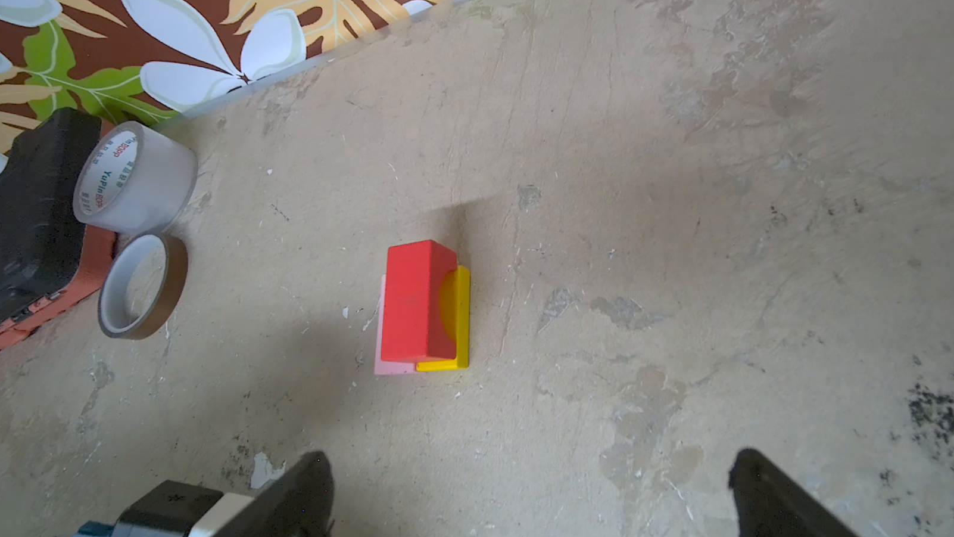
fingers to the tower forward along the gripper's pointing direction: 11.8cm
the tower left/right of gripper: Left
